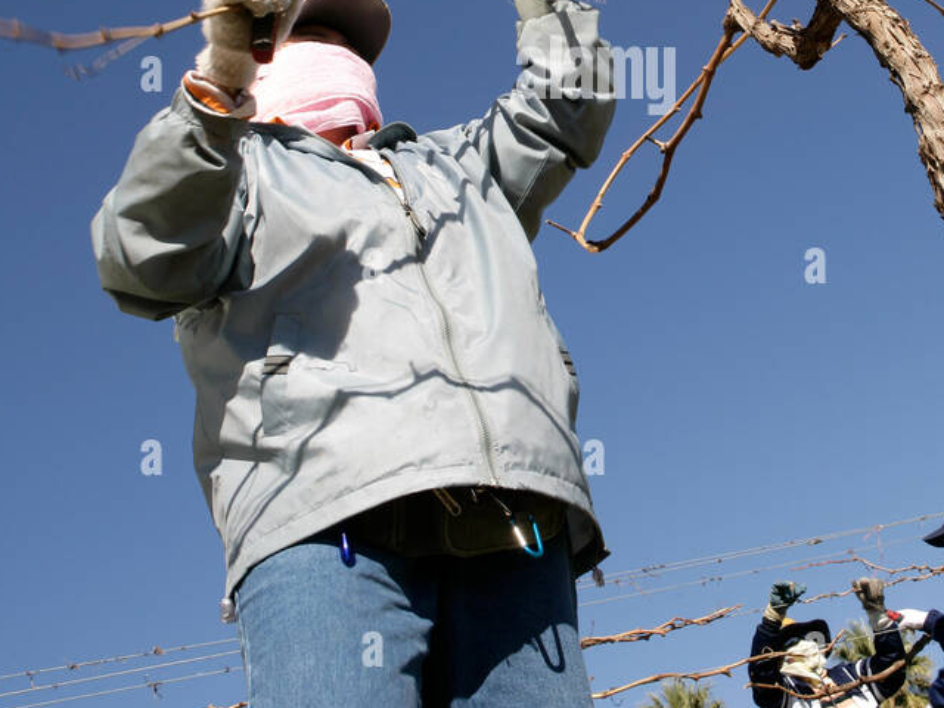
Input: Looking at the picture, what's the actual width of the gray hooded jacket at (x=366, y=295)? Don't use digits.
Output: Seventy centimetres
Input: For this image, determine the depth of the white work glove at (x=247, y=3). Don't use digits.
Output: Two hundred eleven centimetres
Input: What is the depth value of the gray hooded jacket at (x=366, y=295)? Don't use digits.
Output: Two hundred eighteen centimetres
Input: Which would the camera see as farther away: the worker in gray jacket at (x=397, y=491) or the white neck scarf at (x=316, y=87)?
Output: The white neck scarf
